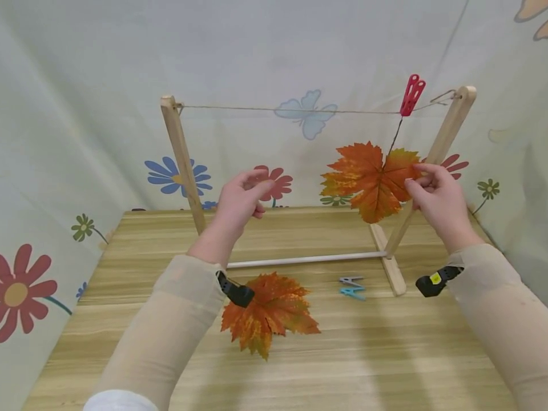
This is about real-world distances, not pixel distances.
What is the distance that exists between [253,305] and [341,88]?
513mm

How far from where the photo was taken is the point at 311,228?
29.98 inches

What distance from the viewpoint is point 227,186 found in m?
0.437

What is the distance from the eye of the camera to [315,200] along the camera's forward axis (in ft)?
2.622

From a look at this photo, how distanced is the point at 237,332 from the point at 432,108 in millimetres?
637

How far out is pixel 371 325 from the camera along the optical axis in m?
0.568

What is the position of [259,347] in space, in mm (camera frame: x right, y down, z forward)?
(-28, 306, 546)

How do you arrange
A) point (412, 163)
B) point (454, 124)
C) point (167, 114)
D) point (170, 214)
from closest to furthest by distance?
point (167, 114) < point (454, 124) < point (412, 163) < point (170, 214)

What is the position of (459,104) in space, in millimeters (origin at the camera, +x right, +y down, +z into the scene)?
(248, -149, 360)

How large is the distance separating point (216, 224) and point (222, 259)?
0.055 meters

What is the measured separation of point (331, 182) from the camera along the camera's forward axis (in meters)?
0.494

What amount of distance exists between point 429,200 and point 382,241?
1.079 ft

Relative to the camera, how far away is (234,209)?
15.99 inches

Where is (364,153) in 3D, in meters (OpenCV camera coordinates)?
(0.145, -0.093, 0.441)

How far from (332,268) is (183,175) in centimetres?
42.1

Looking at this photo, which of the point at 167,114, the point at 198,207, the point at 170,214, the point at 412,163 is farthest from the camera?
the point at 170,214

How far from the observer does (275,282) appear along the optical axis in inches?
24.74

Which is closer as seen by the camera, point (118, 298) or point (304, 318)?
point (304, 318)

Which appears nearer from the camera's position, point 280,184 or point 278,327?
point 278,327

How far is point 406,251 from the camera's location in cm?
68.1

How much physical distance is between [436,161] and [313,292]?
0.391 meters

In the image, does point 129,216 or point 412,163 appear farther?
point 129,216

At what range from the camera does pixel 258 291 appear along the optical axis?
1.991 feet
